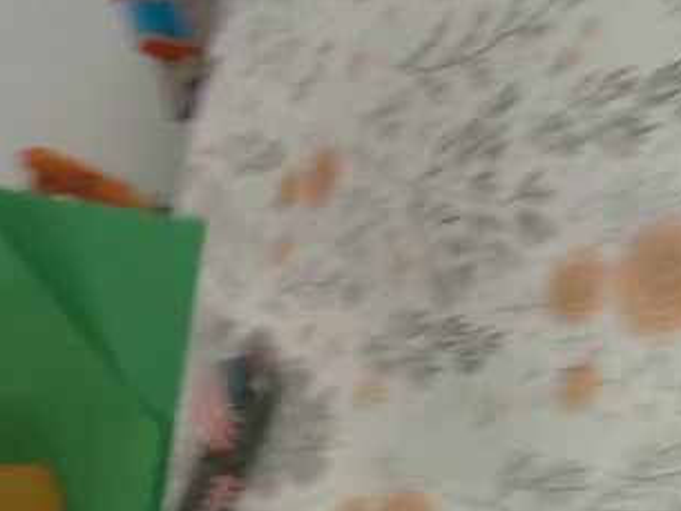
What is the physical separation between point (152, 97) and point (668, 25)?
55.4cm

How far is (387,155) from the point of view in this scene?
46.7 cm

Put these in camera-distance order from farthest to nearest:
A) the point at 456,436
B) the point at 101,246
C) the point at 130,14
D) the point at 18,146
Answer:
the point at 130,14 → the point at 18,146 → the point at 456,436 → the point at 101,246

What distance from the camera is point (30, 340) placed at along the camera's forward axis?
26.0cm

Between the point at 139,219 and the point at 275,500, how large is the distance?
10.63 inches

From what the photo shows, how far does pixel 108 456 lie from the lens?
0.866ft

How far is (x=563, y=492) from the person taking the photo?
315 millimetres

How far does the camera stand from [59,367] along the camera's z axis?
0.857ft

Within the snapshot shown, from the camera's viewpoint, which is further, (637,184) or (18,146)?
(18,146)

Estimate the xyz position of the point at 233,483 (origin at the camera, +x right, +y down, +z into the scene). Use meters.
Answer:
(-0.063, 0.135, 0.526)

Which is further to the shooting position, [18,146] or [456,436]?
[18,146]

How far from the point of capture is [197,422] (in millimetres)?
530

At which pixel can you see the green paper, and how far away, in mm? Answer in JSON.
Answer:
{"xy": [70, 346], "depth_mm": 261}

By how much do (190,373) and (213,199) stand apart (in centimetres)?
12.9

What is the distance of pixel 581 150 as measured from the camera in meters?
0.343

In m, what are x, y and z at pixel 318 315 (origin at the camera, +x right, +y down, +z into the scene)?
(-0.012, 0.034, 0.494)

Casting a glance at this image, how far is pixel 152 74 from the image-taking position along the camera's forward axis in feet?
2.593

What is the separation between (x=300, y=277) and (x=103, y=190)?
310 millimetres
